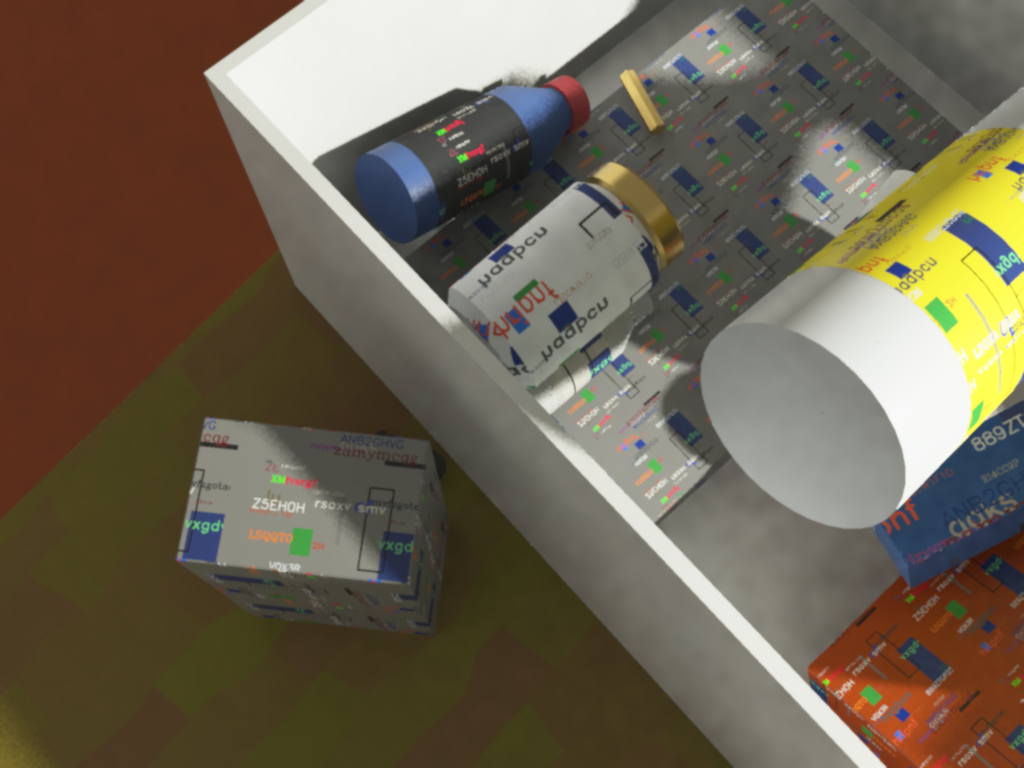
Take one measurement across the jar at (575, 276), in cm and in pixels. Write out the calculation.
Actual span ≈ 5.9 cm
Edge pixels: (528, 222), (613, 319)
Span in the image = sqrt((613 - 528)^2 + (319 - 222)^2) = 129 px
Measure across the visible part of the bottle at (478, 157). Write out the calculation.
Actual span ≈ 4.8 cm
Edge pixels: (453, 109), (497, 193)
Span in the image = sqrt((497 - 453)^2 + (193 - 109)^2) = 95 px
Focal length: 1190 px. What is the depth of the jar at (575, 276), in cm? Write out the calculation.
Distance from the camera = focal length * actual span / span in the image = 1190 * 5.9 / 129 = 54.4 cm
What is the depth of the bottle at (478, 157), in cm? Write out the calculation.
Distance from the camera = focal length * actual span / span in the image = 1190 * 4.8 / 95 = 60.1 cm
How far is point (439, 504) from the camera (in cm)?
59.3
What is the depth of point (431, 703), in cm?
63.2
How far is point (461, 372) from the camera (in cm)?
49.7
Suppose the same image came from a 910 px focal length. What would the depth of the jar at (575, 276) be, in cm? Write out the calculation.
Distance from the camera = focal length * actual span / span in the image = 910 * 5.9 / 129 = 41.6 cm
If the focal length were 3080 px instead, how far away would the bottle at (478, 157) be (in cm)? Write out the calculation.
Distance from the camera = focal length * actual span / span in the image = 3080 * 4.8 / 95 = 155.6 cm
